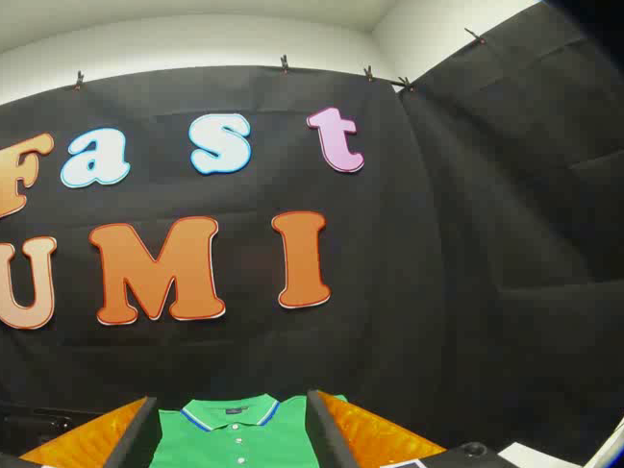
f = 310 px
The folded green polo shirt at (231, 462) to pixel (369, 132), how far?
Options: 1.169 metres | 3.972 metres | 2.155 metres | 7.319 metres
1.169 metres
Is pixel (457, 182) further back in the scene than the folded green polo shirt at (231, 462)?
Options: No | Yes
Yes
So how far away from us is pixel (369, 132) in this picture?
Options: 2.541 metres | 1.115 metres | 1.684 metres
1.115 metres
how far pixel (1, 301) from pixel (303, 401)
Options: 0.483 metres | 0.126 metres | 0.246 metres | 0.946 metres
0.946 metres
From the camera's point of view, which is nearer: pixel (203, 188) or pixel (303, 401)?
Options: pixel (203, 188) | pixel (303, 401)
pixel (303, 401)
